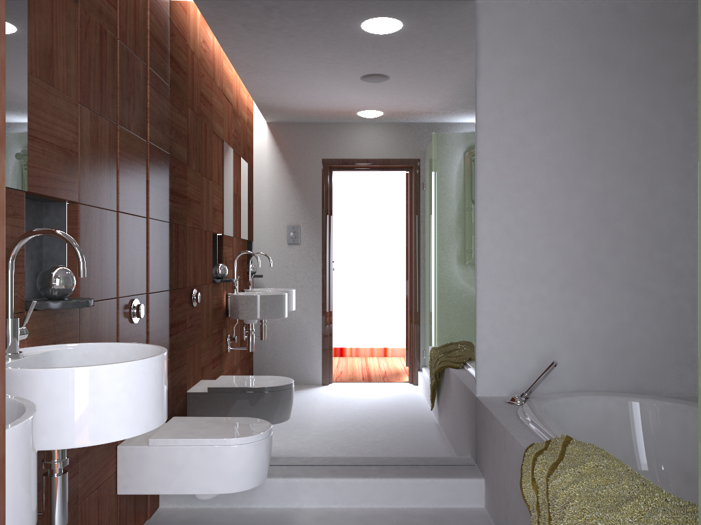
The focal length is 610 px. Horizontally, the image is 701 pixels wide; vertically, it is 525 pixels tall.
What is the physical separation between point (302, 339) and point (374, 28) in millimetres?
1498

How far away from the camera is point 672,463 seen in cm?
255

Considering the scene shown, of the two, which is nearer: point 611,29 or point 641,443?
point 641,443

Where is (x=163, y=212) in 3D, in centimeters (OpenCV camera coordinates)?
(-85, -22, 275)

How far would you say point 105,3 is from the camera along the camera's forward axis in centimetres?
212

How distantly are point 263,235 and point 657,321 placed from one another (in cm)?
190

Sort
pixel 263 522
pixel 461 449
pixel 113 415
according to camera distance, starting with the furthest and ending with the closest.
pixel 461 449
pixel 263 522
pixel 113 415

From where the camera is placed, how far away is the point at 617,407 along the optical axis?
2.70 meters

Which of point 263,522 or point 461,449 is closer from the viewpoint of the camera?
point 263,522

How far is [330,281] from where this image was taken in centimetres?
285

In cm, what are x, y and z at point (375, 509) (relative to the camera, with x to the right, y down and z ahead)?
(11, 108, 266)

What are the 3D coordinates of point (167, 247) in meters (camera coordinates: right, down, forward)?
(-0.85, -0.07, 2.80)

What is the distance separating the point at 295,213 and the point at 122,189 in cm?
83

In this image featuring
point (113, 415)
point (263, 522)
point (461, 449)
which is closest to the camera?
point (113, 415)

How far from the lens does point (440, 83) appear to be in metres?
2.85

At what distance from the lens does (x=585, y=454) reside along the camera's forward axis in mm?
1815

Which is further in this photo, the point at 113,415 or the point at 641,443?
the point at 641,443

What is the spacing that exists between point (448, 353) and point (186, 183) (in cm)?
146

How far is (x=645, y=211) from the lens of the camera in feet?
9.40

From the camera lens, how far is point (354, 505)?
2.69 m

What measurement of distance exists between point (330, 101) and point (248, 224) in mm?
694

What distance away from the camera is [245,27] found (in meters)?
2.84

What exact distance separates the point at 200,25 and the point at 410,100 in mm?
1044
